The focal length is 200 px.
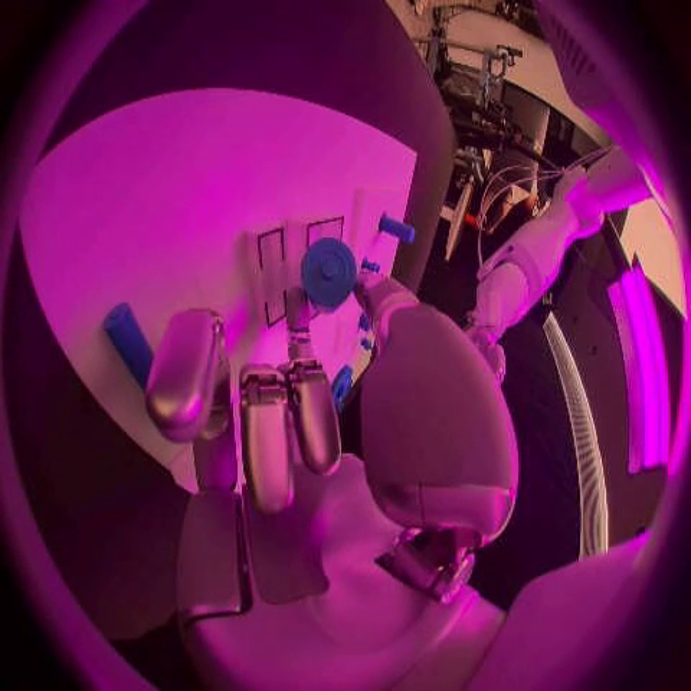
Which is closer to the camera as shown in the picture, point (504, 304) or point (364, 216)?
point (364, 216)

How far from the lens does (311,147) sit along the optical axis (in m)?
0.11

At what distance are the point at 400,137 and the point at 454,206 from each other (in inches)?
59.65

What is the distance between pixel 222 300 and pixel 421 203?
39.9cm

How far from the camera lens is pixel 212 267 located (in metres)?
0.09

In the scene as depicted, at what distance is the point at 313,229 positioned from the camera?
0.12 m

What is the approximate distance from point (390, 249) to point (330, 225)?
0.635 feet

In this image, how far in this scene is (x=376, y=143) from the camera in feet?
0.51

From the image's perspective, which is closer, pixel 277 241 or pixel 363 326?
pixel 277 241

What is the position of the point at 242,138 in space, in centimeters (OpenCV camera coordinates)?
(-5.2, -8.6, 7.2)

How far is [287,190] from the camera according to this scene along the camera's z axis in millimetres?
110

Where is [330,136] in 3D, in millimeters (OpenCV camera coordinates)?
(-8, -124, 114)

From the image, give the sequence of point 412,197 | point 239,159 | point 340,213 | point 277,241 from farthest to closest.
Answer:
point 412,197, point 340,213, point 277,241, point 239,159

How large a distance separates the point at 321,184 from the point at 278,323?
0.10 m

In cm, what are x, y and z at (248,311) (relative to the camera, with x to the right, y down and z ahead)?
(-6.5, -1.8, 12.6)

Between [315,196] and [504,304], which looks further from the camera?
[504,304]

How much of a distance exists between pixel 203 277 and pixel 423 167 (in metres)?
0.38

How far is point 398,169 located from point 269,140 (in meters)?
0.19

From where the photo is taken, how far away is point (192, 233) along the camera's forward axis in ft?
0.24

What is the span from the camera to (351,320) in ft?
0.91

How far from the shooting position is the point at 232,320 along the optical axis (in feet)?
0.39

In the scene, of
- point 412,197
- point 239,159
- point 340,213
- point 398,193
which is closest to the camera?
point 239,159

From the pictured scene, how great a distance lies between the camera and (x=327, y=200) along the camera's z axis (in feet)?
0.47
